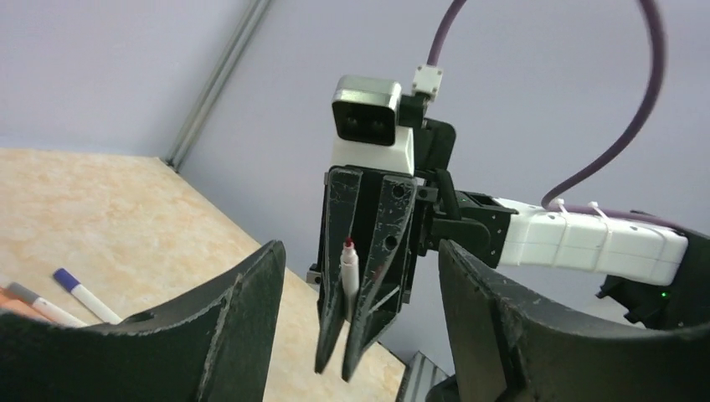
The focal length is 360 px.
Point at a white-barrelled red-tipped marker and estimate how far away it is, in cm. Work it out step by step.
Location: (348, 257)
Edges: (349, 238), (349, 318)
Size in the image = 318 - 238 = 80 px
True size ≈ 4.7 cm
Depth = focal length · true size / size in the image = 360 · 4.7 / 80 = 21.1 cm
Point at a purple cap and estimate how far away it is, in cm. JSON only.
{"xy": [65, 278], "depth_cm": 40.8}
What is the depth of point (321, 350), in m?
0.194
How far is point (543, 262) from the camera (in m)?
0.344
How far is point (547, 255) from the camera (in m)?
0.343
